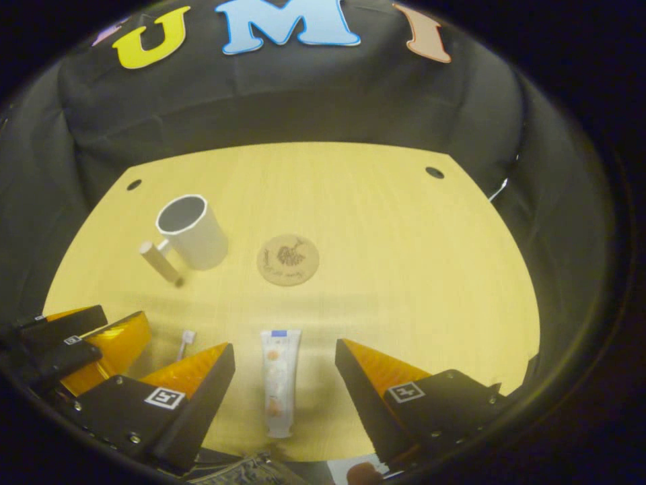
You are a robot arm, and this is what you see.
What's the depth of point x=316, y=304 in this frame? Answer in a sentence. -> The estimated depth of point x=316, y=304 from the camera is 280 millimeters.
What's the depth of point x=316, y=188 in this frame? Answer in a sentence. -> The estimated depth of point x=316, y=188 from the camera is 431 millimeters.
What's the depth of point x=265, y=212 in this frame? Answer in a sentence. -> The estimated depth of point x=265, y=212 from the camera is 385 millimeters.
